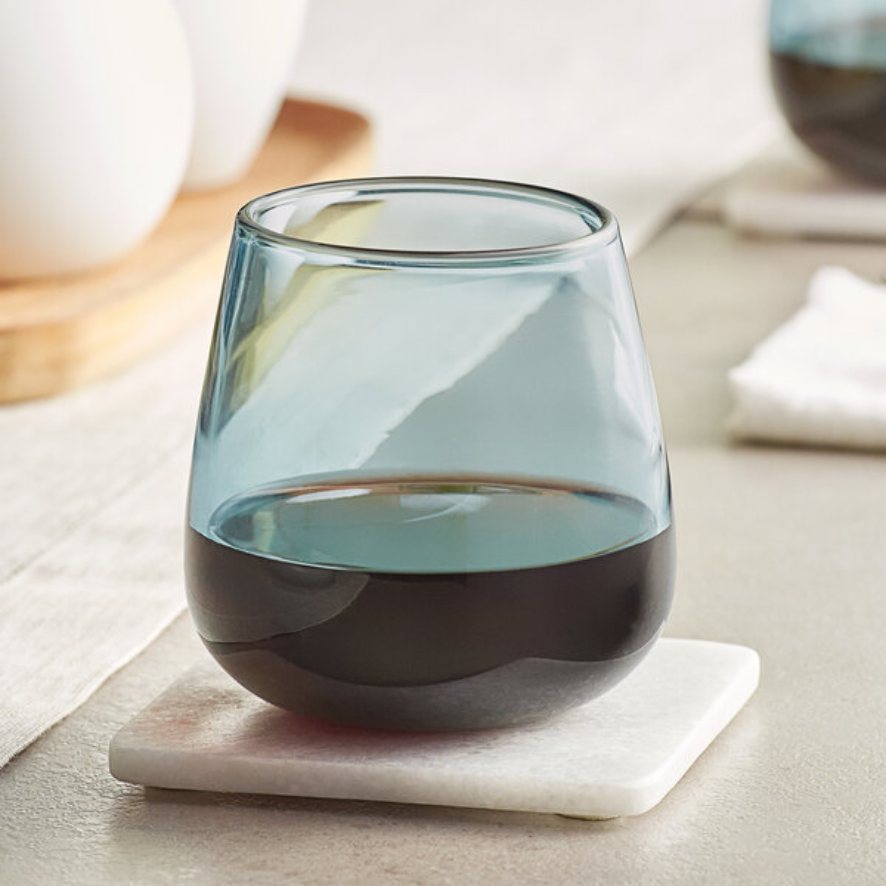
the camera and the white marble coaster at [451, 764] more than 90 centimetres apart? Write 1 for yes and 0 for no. 0
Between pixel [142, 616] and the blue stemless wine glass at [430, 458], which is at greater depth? Pixel [142, 616] is the more distant one.
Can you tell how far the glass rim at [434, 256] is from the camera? It's 49.9 centimetres away.
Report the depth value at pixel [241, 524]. It's about 52.8 centimetres away.
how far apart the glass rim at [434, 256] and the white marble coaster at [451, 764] Around 9.6 centimetres.
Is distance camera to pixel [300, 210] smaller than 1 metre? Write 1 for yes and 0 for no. 1
